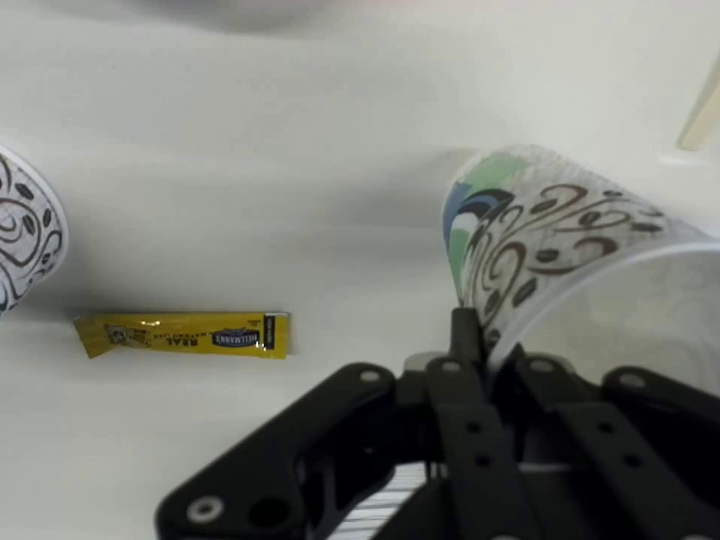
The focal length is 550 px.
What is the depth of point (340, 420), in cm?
10.7
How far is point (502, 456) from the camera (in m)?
0.089
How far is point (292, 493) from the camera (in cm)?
8.6
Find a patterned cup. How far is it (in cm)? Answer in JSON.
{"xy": [591, 272], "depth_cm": 13.4}
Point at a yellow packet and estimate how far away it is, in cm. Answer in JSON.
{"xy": [244, 334], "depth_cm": 30.2}
